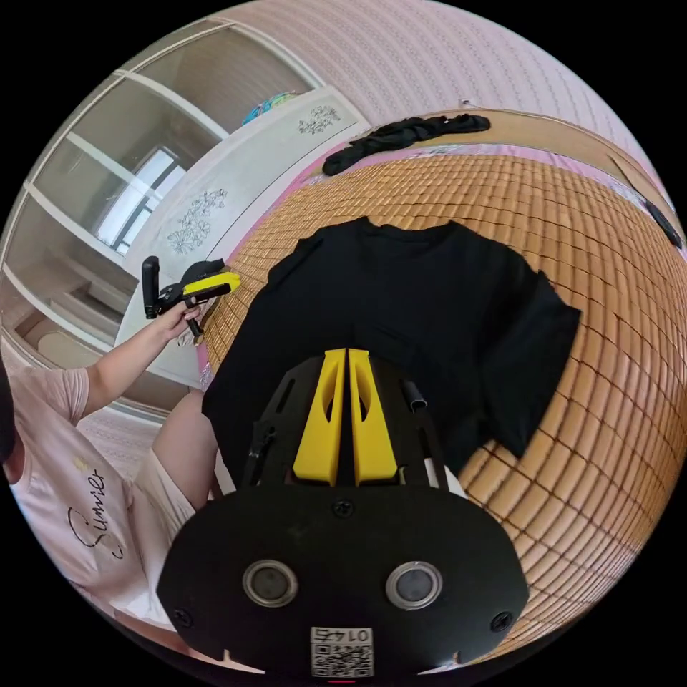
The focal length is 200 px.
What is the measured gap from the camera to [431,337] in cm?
19.6

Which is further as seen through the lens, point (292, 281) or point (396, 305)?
point (292, 281)

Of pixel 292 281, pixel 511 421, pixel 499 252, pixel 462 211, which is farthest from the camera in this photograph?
pixel 292 281

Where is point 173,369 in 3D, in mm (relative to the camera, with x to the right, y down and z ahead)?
(-1133, 125, 1080)

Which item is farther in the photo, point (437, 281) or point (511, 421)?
point (437, 281)

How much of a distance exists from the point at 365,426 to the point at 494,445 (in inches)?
5.97

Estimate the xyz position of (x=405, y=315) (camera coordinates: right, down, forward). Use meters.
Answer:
(0.074, -0.041, 0.224)

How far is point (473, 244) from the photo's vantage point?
0.20m

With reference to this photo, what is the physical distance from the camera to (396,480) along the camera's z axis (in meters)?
0.06

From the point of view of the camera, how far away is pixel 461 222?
0.23 m

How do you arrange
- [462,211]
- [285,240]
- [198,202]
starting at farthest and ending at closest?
[198,202] > [285,240] > [462,211]

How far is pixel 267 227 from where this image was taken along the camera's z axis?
2.511 ft

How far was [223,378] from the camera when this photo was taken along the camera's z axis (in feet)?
1.31

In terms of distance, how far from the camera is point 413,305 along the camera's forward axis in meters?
0.22

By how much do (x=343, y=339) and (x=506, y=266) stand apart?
0.22 meters

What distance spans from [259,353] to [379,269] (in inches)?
9.79

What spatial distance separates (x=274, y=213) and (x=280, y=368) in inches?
35.06

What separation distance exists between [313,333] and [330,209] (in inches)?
16.48

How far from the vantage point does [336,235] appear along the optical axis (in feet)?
1.21

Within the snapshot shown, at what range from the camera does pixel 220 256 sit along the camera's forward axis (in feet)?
2.99

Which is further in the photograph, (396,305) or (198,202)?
(198,202)

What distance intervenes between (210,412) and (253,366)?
0.19 meters

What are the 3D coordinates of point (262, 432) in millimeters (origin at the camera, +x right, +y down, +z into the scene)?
(-30, 31, 70)
